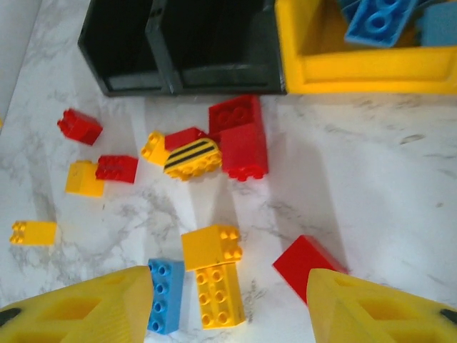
The end effector reaches the yellow bin at pixel <371, 71> with its fingertips after moving 0.096 m right, 0.056 m up and 0.135 m forward.
